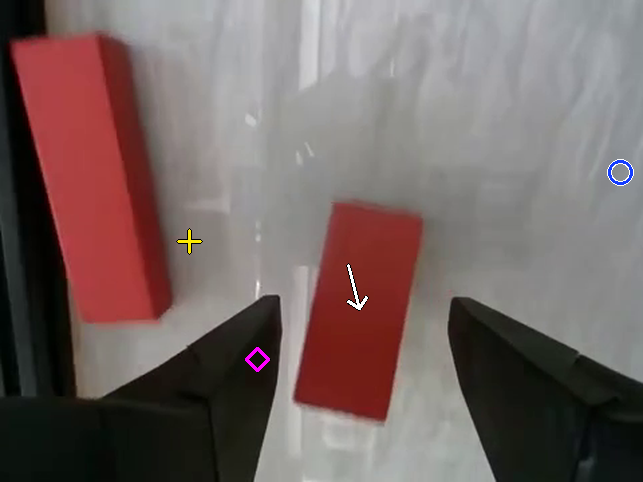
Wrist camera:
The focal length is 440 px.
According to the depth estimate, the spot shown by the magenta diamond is 3.3 inches from the camera.
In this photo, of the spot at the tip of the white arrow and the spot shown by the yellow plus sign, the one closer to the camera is the spot at the tip of the white arrow.
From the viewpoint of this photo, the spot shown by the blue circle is 5.2 inches away.
